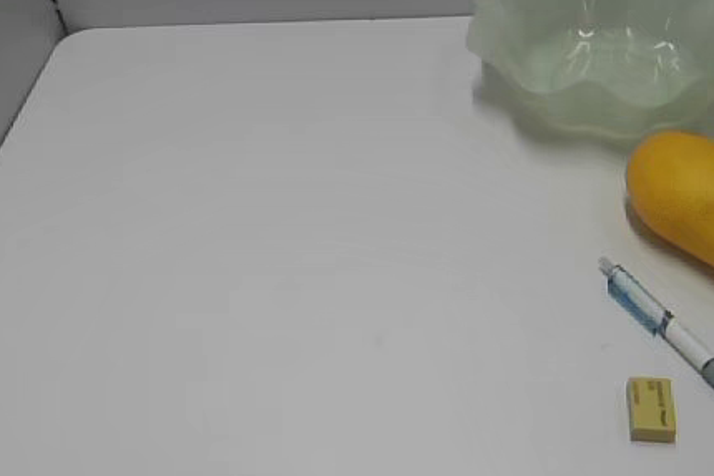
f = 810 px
Judging by the image, how wide do you think the small yellow eraser at (650, 403) is? [inches]
around 0.8 inches
Depth reading at the small yellow eraser at (650, 403)? [inches]
around 16.2 inches
The small yellow eraser at (650, 403) — how long is it? [inches]
around 1.3 inches
